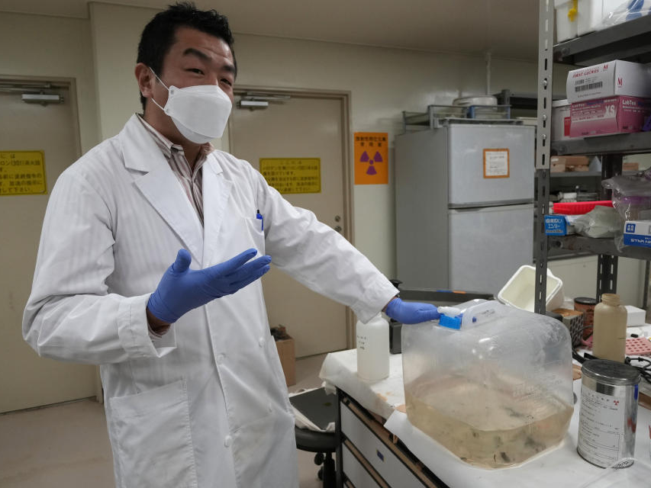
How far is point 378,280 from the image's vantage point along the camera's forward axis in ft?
4.29

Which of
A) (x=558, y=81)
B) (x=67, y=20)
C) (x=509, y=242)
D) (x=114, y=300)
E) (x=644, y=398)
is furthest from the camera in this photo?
(x=558, y=81)

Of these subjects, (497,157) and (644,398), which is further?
(497,157)

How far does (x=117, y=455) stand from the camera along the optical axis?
1.08 metres

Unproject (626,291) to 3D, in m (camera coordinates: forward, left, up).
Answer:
(4.38, -3.00, -0.48)

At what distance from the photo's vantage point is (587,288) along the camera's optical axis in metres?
3.89

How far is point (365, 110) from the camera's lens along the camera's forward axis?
3.35 m

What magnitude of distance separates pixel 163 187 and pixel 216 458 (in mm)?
675

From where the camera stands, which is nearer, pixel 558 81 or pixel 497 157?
pixel 497 157

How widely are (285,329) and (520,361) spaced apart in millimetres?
2418

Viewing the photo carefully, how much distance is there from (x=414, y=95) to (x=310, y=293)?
174 cm

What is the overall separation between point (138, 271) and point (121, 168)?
259mm

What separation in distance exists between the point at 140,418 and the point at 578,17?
140cm

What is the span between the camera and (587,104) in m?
1.04

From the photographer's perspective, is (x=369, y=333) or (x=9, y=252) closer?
(x=369, y=333)

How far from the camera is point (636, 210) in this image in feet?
3.35

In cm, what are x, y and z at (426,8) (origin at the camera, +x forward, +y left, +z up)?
(259, -59, 137)

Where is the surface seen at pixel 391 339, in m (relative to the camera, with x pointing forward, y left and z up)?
(1.49, -0.22, -0.32)

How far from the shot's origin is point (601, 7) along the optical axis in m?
1.02

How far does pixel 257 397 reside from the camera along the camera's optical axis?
1192 mm

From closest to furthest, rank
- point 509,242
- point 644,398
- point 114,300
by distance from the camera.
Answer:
point 114,300 < point 644,398 < point 509,242

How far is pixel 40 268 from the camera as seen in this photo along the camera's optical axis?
962 millimetres

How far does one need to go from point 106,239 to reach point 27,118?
7.48 feet
